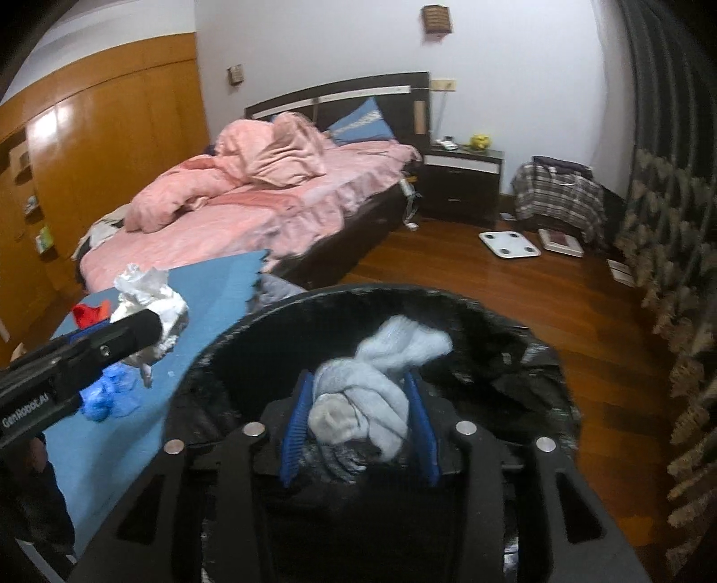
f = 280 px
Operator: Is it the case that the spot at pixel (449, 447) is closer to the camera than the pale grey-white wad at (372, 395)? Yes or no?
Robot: yes
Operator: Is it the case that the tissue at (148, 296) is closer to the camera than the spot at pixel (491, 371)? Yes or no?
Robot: yes
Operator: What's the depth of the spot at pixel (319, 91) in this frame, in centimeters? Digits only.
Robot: 179.2
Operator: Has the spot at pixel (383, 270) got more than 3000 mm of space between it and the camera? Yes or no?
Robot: no
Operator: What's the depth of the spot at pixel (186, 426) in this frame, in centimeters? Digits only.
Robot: 17.2
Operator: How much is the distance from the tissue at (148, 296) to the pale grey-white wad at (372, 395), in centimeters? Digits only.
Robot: 12.6
